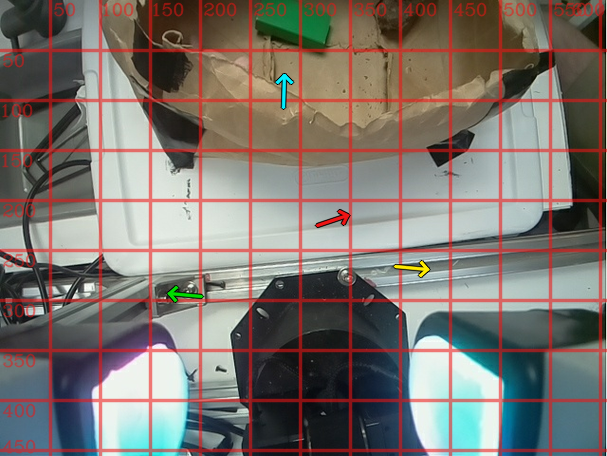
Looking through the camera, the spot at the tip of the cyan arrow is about 272 millimeters away.
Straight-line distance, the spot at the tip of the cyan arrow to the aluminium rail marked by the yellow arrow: 212 millimeters.
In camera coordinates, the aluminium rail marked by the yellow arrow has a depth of 274 millimeters.
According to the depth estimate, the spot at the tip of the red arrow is 274 millimeters from the camera.
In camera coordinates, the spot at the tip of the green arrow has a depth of 263 millimeters.
